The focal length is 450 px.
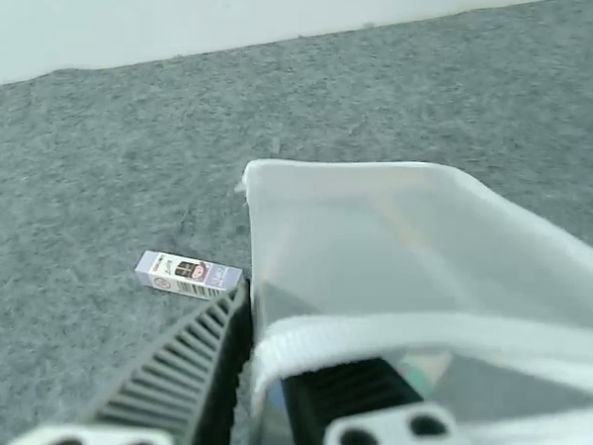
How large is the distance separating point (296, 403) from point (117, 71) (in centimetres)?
36.6

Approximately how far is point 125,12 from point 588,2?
1.370ft

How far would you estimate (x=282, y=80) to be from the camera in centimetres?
35.2

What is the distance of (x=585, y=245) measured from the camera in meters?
0.23

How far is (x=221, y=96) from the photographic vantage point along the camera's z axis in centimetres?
34.6

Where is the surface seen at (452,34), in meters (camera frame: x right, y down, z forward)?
(0.129, -0.157, 0.372)

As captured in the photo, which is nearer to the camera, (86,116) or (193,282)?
(193,282)

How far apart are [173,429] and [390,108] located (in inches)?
11.30

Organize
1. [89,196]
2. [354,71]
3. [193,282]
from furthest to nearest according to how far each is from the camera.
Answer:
1. [354,71]
2. [89,196]
3. [193,282]

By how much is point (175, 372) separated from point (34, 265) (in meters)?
0.22

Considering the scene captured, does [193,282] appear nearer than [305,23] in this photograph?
Yes

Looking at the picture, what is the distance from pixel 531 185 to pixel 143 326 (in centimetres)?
23.6

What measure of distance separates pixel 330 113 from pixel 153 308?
0.598 ft

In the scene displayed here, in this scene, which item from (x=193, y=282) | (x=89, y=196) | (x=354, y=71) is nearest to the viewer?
(x=193, y=282)

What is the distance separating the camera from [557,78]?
32.8 cm

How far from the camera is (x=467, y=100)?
31.9 cm

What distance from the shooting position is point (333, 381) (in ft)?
0.29

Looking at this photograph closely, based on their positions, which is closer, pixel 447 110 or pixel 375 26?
pixel 447 110

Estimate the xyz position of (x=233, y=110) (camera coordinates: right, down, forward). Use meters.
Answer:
(-0.047, -0.084, 0.335)

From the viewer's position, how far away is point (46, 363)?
226 mm

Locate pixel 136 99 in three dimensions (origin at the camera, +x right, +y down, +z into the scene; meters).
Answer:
(-0.126, -0.097, 0.354)

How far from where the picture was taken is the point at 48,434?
0.232 feet

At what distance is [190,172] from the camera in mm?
299
